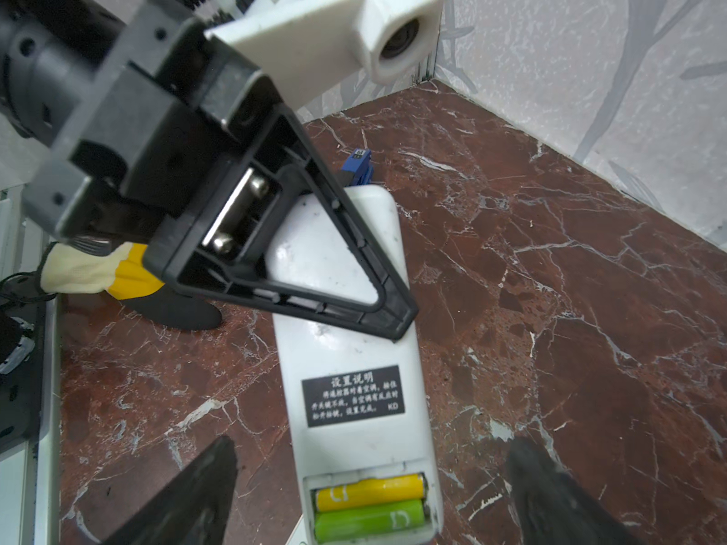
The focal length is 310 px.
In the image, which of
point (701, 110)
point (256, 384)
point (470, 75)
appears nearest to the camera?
point (256, 384)

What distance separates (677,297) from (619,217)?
119mm

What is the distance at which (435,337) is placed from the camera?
1.041 feet

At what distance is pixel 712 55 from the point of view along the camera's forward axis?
34.6cm

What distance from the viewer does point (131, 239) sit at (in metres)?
0.095

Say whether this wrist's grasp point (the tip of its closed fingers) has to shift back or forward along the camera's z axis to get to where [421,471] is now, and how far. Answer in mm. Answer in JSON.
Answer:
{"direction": "forward", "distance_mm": 21}

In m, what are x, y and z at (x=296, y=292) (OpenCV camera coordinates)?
(-0.023, 0.007, 0.107)

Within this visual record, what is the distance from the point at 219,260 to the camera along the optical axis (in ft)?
0.326

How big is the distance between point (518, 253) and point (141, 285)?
1.424 feet

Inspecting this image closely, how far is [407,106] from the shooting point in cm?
59.9

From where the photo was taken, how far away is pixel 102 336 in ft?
1.095

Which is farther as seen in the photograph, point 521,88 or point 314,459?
point 521,88

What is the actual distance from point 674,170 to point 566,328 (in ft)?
0.959

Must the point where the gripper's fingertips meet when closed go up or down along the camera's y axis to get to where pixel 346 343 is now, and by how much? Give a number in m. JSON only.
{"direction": "up", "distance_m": 0.026}

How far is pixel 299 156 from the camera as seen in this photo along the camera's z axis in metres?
0.104

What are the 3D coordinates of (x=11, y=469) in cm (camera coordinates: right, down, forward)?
(-29.8, 15.6, 26.2)

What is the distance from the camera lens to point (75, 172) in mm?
77

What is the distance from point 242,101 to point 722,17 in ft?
1.752

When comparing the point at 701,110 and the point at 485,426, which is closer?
the point at 485,426

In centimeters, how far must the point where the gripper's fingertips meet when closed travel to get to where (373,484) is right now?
3.1

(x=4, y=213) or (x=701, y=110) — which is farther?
(x=4, y=213)

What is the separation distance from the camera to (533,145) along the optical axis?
0.507 metres

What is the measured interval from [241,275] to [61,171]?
0.049 metres

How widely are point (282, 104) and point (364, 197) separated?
4.0 centimetres

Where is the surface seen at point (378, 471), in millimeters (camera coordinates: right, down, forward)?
(6, 70, 115)

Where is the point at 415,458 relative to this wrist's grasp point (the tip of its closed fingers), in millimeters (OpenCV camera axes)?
(19, 14, 20)

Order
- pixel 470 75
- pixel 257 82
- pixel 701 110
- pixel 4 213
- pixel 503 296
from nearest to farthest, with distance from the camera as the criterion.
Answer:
pixel 257 82 < pixel 503 296 < pixel 701 110 < pixel 4 213 < pixel 470 75
